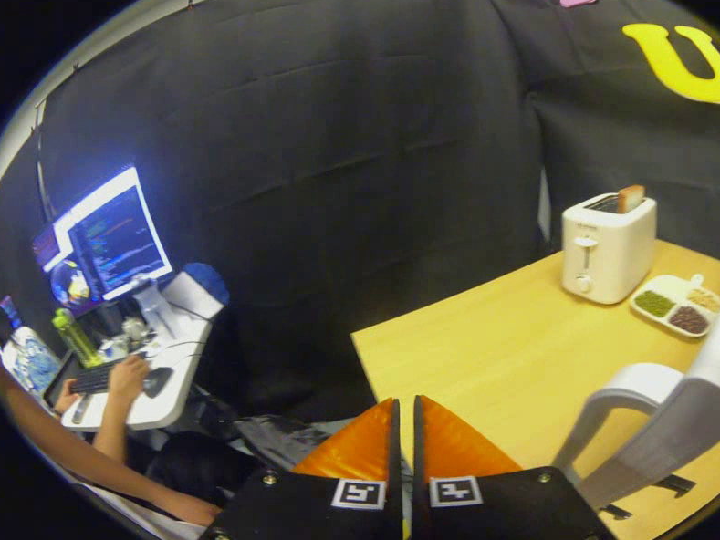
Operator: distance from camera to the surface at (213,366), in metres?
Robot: 0.904 metres.
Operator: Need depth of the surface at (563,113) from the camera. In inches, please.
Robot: 26.2 inches.
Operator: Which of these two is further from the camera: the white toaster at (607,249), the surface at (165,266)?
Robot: The surface at (165,266).
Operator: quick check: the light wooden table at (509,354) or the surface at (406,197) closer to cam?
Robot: The light wooden table at (509,354).
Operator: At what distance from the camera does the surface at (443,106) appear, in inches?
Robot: 27.6 inches.
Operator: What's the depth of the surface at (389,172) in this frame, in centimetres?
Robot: 76.0 centimetres.
